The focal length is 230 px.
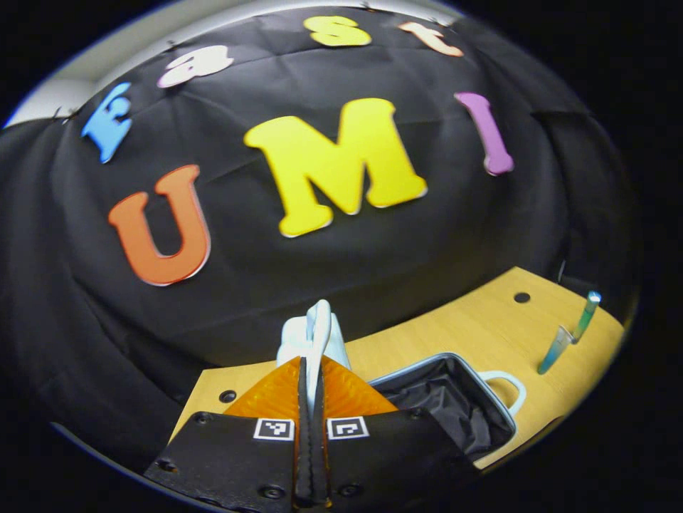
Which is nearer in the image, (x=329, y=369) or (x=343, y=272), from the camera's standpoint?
(x=329, y=369)

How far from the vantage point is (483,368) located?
13.43 inches

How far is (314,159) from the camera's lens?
0.426m

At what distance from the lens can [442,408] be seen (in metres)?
0.279

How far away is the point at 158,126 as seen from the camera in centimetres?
33.8

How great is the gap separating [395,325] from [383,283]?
0.539ft

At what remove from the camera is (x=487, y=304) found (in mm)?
522

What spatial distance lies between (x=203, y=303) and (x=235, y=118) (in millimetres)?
506

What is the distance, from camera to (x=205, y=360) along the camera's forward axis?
50.7 cm

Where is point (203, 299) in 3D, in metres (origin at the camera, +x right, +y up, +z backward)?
(-0.327, -0.119, -0.459)

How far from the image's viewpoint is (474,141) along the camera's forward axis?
18.29 inches

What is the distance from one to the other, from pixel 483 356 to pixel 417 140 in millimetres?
567

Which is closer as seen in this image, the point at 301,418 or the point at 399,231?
the point at 301,418

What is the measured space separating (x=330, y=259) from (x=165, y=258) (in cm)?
39.8

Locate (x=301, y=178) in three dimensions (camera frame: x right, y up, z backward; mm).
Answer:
(-79, 182, -433)

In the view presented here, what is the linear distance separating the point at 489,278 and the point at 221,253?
77.6cm

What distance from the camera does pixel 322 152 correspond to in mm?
424

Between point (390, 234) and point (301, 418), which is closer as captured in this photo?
point (301, 418)

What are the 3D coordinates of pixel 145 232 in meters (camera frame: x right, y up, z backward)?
(-0.470, 0.069, -0.391)

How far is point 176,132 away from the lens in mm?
356

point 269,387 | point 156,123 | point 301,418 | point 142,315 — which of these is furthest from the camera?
point 142,315

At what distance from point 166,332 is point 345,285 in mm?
521

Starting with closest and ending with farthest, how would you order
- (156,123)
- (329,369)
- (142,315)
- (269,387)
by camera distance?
(269,387)
(329,369)
(156,123)
(142,315)
